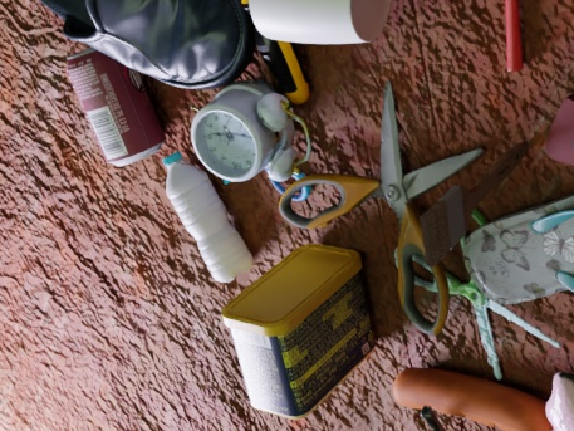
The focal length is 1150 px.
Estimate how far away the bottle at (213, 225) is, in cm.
113.8
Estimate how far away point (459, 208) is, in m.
0.859
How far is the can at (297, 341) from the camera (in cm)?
105.8
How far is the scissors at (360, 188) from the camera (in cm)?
99.7
